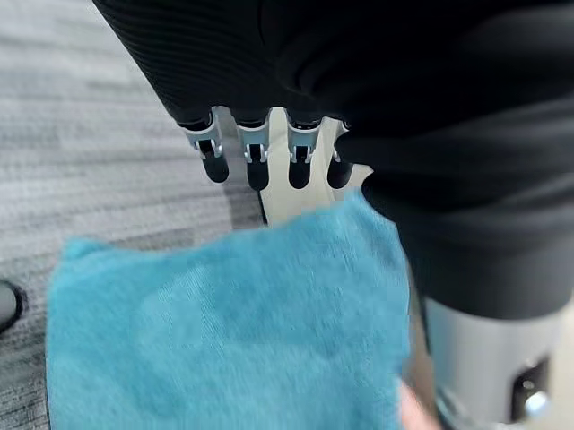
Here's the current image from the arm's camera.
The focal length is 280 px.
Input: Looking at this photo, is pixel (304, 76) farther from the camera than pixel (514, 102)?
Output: Yes
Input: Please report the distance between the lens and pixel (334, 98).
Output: Approximately 6.3 cm
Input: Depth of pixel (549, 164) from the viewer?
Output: Approximately 4.6 cm
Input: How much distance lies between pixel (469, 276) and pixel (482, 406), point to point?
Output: Approximately 3.4 cm
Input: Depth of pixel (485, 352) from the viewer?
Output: Approximately 6.2 cm
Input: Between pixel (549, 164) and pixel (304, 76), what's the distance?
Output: Approximately 5.0 cm
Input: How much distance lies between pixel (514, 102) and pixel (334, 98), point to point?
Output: Approximately 3.3 cm
